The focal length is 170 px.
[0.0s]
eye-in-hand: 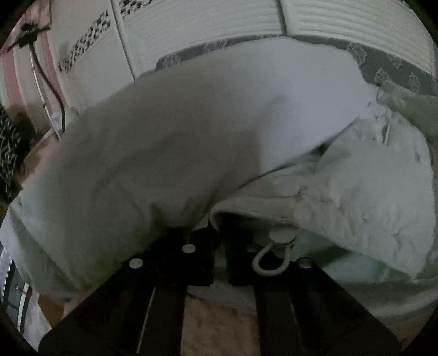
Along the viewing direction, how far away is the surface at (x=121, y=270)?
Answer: 6.6 cm
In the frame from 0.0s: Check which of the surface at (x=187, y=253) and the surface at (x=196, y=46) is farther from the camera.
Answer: The surface at (x=196, y=46)
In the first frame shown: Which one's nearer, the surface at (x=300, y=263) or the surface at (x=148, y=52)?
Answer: The surface at (x=300, y=263)
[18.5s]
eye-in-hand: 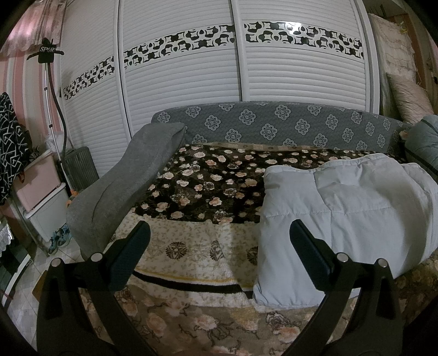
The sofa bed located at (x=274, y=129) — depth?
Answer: 76.1 cm
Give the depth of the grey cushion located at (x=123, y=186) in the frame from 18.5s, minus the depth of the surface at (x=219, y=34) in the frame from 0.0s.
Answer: -15.0 cm
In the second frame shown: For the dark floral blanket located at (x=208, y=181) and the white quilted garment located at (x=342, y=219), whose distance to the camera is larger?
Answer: The dark floral blanket
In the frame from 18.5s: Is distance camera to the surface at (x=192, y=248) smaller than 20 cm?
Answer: No
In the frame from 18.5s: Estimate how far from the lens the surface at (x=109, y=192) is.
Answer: 40.2 cm
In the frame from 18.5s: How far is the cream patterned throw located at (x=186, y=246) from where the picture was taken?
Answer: 33.7 cm
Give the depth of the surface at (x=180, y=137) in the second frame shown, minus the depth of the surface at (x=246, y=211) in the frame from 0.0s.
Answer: 60.5 cm
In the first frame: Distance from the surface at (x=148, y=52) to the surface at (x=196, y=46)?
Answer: 42.8 cm
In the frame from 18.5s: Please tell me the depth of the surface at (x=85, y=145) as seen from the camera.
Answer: 107.6 cm
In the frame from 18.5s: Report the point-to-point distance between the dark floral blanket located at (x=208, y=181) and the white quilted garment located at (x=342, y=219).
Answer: 40.8 cm
